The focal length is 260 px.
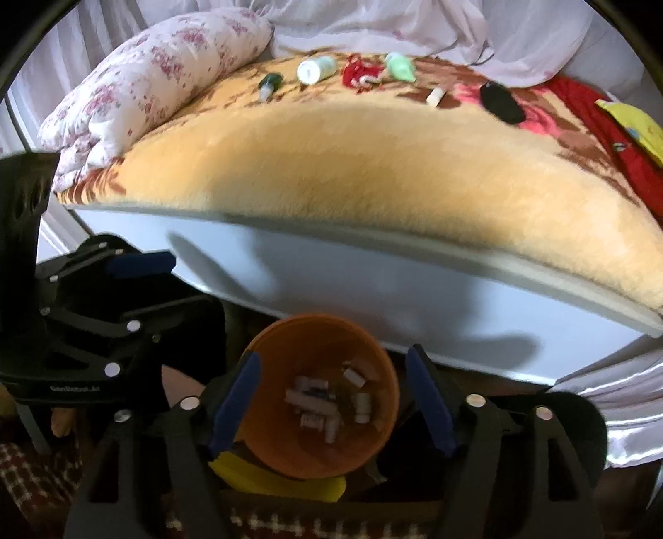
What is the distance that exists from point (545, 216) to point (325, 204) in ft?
0.55

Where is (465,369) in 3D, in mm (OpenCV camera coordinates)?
(281, 173, 474)

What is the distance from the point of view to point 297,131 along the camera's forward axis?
191 millimetres

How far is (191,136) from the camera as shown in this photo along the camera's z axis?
0.25 meters

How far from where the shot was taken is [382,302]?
0.36 m

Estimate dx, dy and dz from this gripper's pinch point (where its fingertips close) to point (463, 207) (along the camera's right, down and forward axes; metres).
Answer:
(0.086, -0.090, 0.020)

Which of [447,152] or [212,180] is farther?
[212,180]

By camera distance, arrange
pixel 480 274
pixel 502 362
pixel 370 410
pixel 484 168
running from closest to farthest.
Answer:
1. pixel 484 168
2. pixel 480 274
3. pixel 502 362
4. pixel 370 410

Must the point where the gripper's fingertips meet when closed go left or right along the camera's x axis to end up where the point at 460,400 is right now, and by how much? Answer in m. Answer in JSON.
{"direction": "right", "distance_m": 0.043}

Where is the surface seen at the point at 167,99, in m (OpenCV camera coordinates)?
(-0.334, -0.380, 0.321)

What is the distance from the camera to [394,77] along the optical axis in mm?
314

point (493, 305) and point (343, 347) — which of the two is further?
point (343, 347)

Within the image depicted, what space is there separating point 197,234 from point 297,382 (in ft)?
1.19

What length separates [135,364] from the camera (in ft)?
0.24

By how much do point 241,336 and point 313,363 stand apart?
217 millimetres

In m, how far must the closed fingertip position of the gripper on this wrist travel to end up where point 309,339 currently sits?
0.34

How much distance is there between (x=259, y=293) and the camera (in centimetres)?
51.4

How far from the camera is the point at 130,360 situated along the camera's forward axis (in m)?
0.07

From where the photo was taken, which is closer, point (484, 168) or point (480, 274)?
point (484, 168)

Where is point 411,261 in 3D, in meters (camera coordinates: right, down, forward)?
(0.082, -0.028, 0.260)

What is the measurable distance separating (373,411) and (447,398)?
1.587 ft

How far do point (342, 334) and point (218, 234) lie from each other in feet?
0.85

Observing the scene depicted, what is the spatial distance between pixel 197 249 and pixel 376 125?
0.40 metres

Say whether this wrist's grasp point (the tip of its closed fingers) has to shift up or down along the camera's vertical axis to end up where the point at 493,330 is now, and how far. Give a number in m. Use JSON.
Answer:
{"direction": "down", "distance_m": 0.026}

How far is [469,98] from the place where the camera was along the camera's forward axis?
0.933ft

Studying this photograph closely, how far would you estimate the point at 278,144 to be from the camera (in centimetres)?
18.9

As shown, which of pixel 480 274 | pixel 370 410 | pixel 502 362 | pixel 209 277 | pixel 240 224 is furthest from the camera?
pixel 209 277
